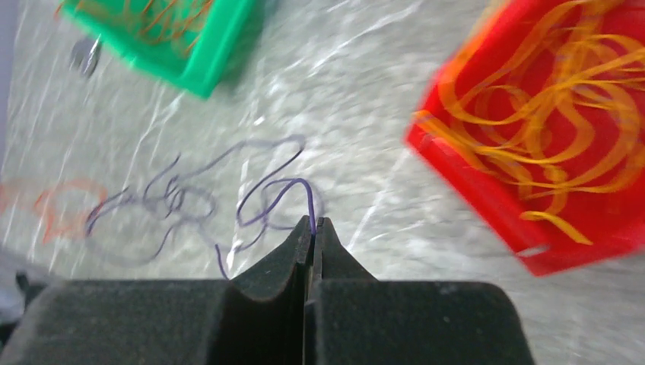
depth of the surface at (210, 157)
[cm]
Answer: 35 cm
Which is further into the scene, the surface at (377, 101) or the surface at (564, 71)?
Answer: the surface at (377, 101)
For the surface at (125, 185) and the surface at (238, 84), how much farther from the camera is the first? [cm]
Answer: 7 cm
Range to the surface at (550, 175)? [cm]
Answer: 20 cm
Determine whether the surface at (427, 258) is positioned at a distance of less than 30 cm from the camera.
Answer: yes
